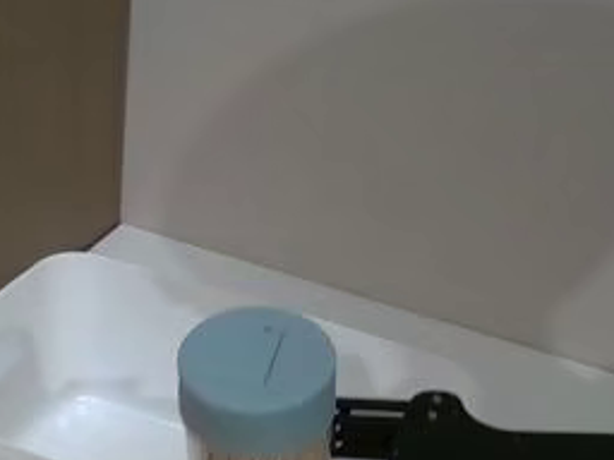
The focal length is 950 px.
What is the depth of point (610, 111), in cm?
69.9
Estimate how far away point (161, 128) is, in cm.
86.8
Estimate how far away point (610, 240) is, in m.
0.744
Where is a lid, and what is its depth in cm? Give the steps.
Pixel: (253, 367)
Edges: (181, 382), (334, 382)
Apparent span = 334 - 181 = 153 px
True span: about 4.6 cm
Distance = focal length * true span / apparent span = 950 * 4.6 / 153 = 28.6 cm
